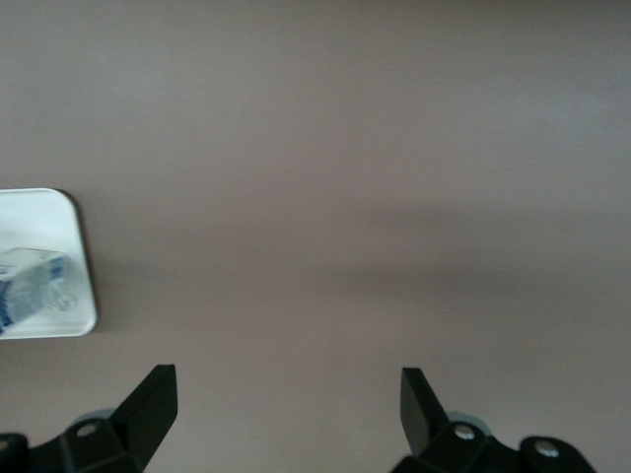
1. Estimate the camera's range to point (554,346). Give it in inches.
Point (554,346) sits about 23.1 inches away.
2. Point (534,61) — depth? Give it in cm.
48.4 centimetres, roughly.
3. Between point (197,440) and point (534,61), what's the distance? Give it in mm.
~750 millimetres
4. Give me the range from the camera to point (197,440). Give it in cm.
Looks like 62.5 centimetres.
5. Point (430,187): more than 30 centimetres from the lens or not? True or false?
true
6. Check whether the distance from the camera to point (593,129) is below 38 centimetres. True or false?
false
